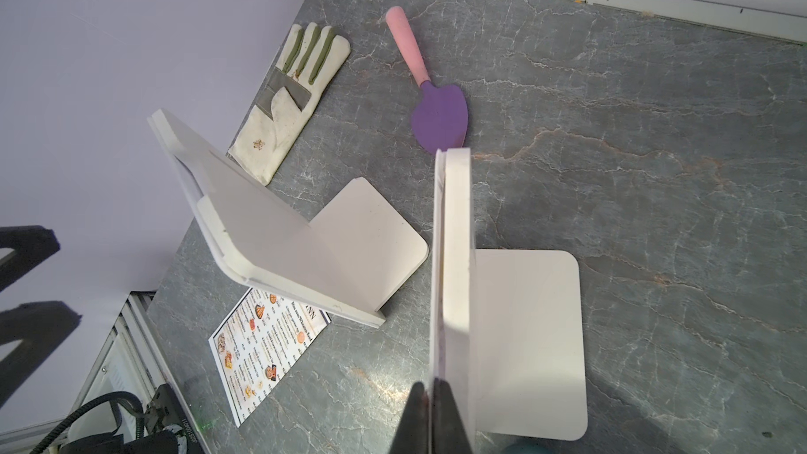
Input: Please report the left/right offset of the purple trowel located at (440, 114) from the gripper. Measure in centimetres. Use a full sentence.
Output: The side-to-side move that centers the gripper on the purple trowel located at (440, 114) is 1.4 cm to the right.
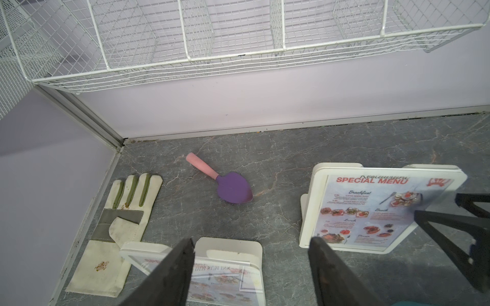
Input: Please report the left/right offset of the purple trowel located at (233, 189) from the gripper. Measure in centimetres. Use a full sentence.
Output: The side-to-side move that centers the gripper on the purple trowel located at (233, 189) is 3.3 cm to the left.
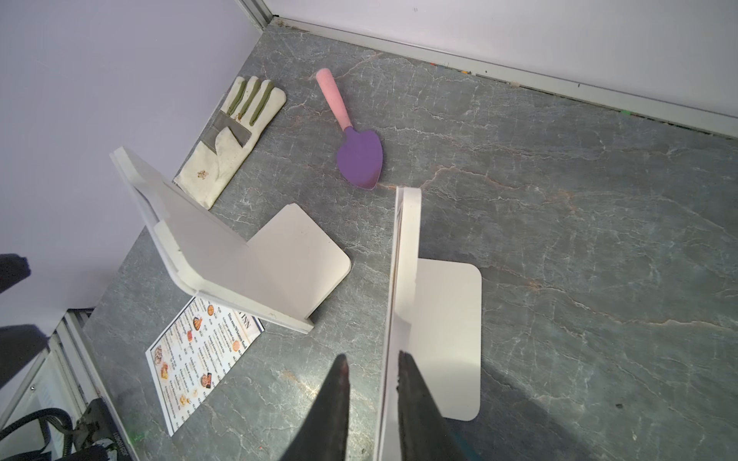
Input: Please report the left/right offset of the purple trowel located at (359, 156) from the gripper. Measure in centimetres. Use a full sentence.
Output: The side-to-side move that centers the gripper on the purple trowel located at (359, 156) is 1.9 cm to the left.
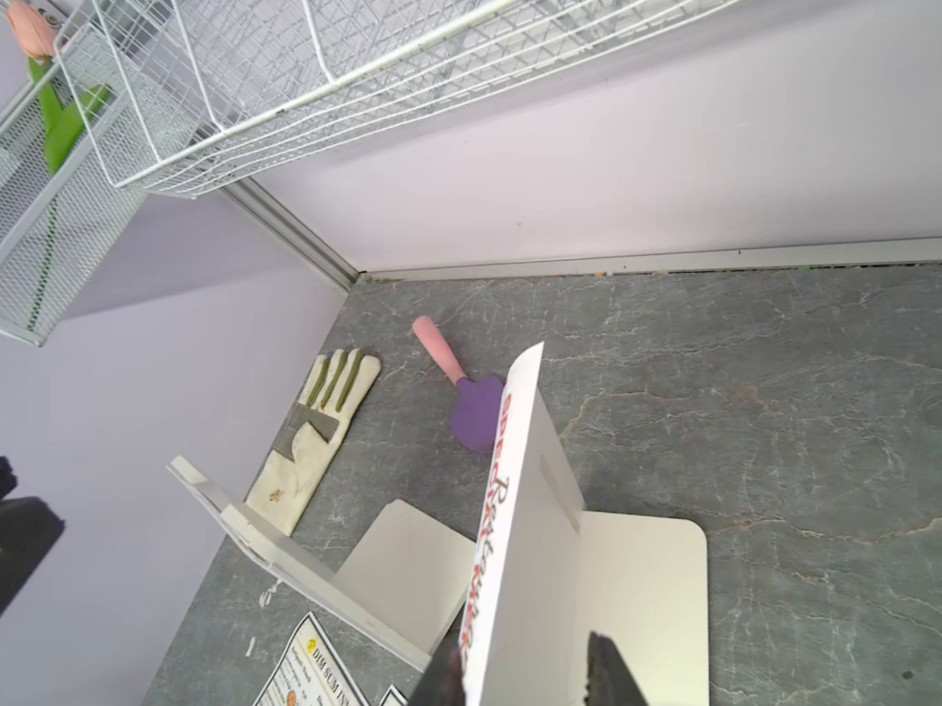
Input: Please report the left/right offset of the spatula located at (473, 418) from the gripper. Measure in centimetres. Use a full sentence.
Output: The side-to-side move that centers the gripper on the spatula located at (473, 418) is 5.3 cm to the left.
